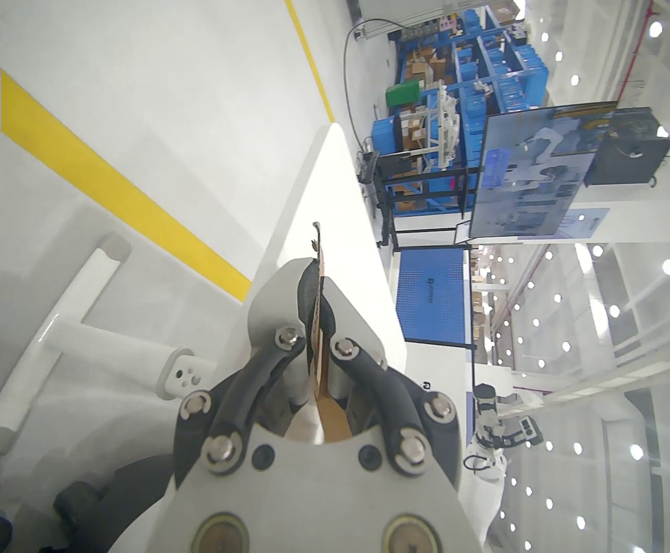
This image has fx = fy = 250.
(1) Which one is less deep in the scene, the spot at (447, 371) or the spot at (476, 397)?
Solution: the spot at (476, 397)
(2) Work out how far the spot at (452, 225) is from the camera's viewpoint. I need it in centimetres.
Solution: approximately 342 cm
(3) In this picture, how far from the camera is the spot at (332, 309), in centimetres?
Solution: approximately 11 cm
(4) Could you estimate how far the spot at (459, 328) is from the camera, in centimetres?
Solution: approximately 333 cm
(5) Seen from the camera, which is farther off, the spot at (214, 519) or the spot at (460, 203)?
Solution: the spot at (460, 203)
